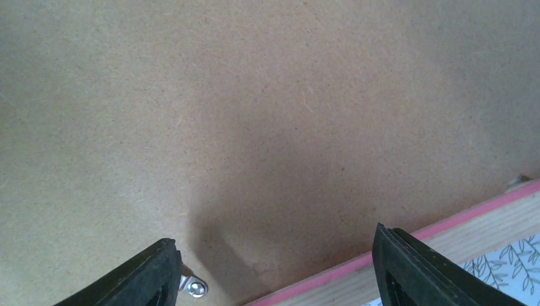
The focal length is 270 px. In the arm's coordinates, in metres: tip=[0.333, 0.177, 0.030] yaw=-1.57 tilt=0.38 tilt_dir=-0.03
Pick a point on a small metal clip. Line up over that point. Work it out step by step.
Small metal clip: pixel (194, 287)
Where the gripper would land: (276, 231)
Offset right in the picture ≈ -0.036 m
Offset up in the picture ≈ -0.023 m
Picture right, in the arm's axes = (cos(yaw), sin(yaw)) = (cos(-1.57), sin(-1.57)) = (0.001, -1.000)
Picture up, in the arm's axes = (-sin(yaw), cos(yaw)) = (1.000, 0.001)
Move = offset right × picture right + offset up × picture up = -0.036 × (0.001, -1.000) + (-0.023) × (1.000, 0.001) = (-0.023, 0.036) m
New position = tip + move = (0.333, 0.177) + (-0.023, 0.036) = (0.310, 0.213) m
Length of the move = √((-0.023)² + 0.036²) = 0.043 m
Lined up already (within 0.02 m)? 0.043 ≥ 0.02, so no
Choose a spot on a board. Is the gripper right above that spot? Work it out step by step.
Board: pixel (254, 95)
Where the gripper would land: (276, 231)
Offset right in the picture ≈ -0.009 m
Offset up in the picture ≈ 0.058 m
Picture right, in the arm's axes = (cos(yaw), sin(yaw)) = (cos(-1.57), sin(-1.57)) = (0.001, -1.000)
Picture up, in the arm's axes = (-sin(yaw), cos(yaw)) = (1.000, 0.001)
Move = offset right × picture right + offset up × picture up = -0.009 × (0.001, -1.000) + 0.058 × (1.000, 0.001) = (0.058, 0.009) m
New position = tip + move = (0.333, 0.177) + (0.058, 0.009) = (0.391, 0.186) m
Length of the move = √(0.058² + 0.009²) = 0.059 m
Lined up (within 0.02 m)? 0.059 ≥ 0.02, so no
